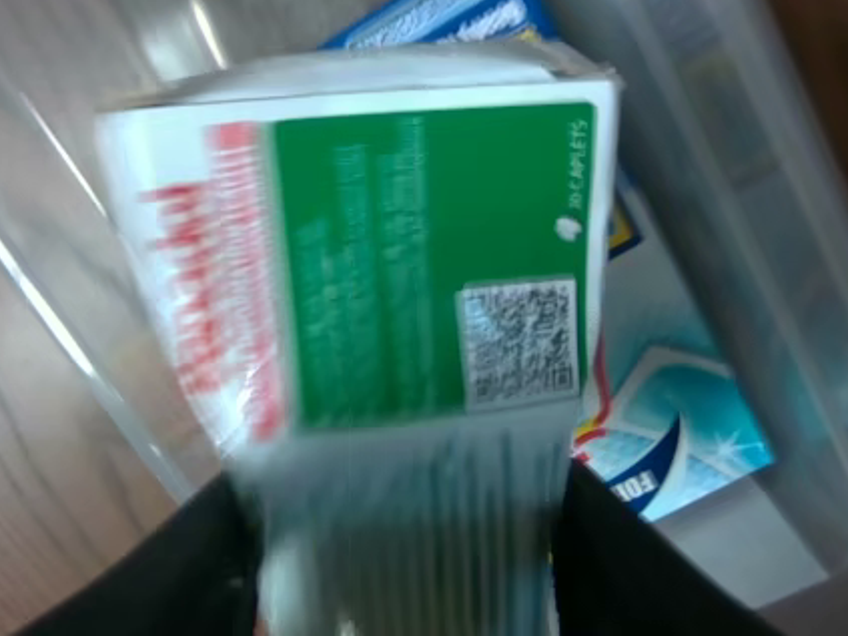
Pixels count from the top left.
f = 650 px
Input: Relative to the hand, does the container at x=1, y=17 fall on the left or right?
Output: Left, that's it.
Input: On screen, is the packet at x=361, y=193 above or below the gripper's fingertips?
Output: The packet at x=361, y=193 appears above the gripper's fingertips in the photo.
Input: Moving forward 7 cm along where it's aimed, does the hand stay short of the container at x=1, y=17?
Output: Yes.
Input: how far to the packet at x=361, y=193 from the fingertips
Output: 2.1 in.
